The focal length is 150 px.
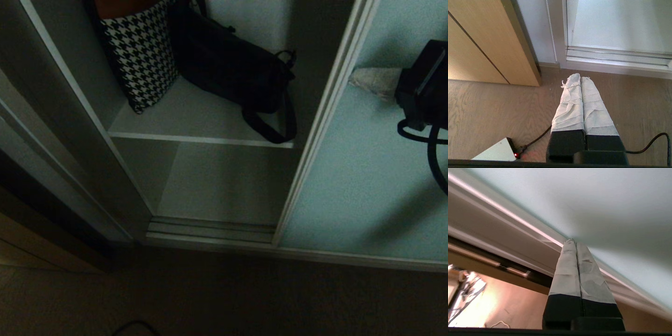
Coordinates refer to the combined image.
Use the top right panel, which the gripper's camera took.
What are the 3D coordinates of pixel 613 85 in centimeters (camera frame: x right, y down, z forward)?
(26.4, 0.6, 73.7)

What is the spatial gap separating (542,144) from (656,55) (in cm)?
64.2

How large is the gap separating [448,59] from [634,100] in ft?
2.69

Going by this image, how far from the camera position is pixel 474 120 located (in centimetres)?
70.7

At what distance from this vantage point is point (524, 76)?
68.9 cm

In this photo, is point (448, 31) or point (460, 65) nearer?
point (448, 31)

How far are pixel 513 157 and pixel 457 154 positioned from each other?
264 mm

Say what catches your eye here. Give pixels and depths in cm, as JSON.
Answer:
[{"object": "wooden floor", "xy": [473, 111], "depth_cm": 72.6}, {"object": "door track", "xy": [616, 56], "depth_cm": 70.1}, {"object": "wooden panel", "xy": [461, 42], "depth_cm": 50.6}]

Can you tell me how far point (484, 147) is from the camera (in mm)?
649

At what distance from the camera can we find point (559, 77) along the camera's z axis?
787mm

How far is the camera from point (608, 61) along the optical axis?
0.72 metres

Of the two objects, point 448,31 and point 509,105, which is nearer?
point 448,31

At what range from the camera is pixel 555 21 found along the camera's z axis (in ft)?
1.78

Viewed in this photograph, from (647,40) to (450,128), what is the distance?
3.206 feet

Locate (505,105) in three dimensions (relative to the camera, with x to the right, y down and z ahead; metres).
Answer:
(-0.259, 0.105, 0.734)

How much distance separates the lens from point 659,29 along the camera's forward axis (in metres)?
0.65

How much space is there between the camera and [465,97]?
2.521 ft
